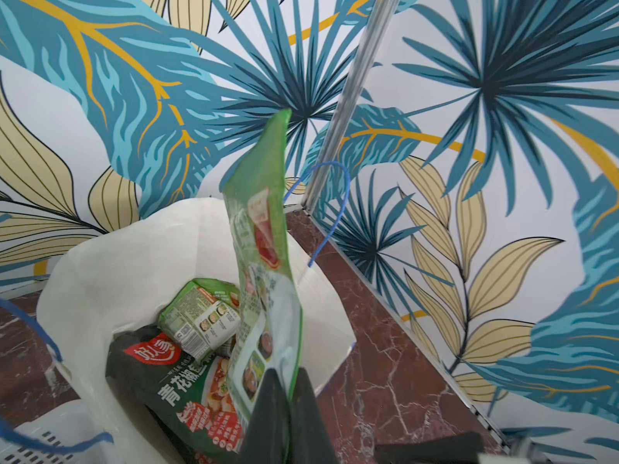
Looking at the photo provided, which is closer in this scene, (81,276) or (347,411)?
(81,276)

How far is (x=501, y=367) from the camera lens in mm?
589

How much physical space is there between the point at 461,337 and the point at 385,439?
28.5 centimetres

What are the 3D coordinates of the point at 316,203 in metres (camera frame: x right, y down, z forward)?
(0.018, -0.088, 0.881)

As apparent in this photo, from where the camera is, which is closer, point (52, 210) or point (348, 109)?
point (52, 210)

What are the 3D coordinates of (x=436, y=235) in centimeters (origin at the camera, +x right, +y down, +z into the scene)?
(27.9, 0.8, 61.4)

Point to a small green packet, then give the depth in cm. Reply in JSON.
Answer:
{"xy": [200, 317], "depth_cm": 42.7}

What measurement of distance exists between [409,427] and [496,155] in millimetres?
498

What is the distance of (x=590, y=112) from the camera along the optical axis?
1.335 ft

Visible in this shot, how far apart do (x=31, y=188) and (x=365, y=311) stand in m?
0.685

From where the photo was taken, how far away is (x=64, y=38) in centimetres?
29.0

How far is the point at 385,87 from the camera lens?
61.5cm

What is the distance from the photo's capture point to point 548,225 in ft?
1.548

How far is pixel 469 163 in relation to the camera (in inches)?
20.86

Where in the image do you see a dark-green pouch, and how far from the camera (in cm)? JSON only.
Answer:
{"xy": [163, 377], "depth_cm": 33.3}

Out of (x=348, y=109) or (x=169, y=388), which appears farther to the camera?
(x=348, y=109)

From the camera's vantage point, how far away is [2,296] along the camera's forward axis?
0.410m

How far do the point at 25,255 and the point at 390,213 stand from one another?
29.90 inches

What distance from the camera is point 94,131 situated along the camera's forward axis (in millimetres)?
370
